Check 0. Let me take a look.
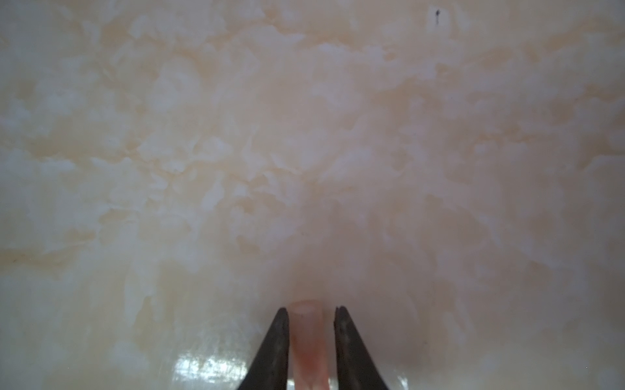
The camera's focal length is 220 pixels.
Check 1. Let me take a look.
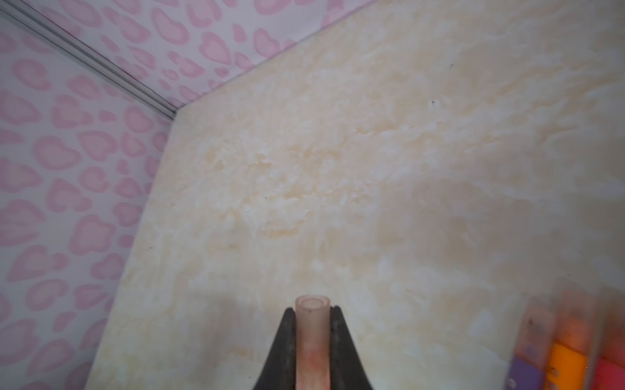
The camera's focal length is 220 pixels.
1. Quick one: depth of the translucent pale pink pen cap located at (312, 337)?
8.2 centimeters
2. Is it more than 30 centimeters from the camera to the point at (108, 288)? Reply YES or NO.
YES
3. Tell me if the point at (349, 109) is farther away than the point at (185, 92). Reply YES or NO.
NO
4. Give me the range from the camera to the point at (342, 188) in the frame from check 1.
27.5 centimeters
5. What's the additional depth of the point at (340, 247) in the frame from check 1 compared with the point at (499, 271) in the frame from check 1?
7.5 centimeters
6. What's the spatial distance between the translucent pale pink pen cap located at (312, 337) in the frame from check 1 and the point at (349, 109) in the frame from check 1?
28.6 centimeters
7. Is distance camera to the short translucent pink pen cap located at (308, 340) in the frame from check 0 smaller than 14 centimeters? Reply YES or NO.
YES
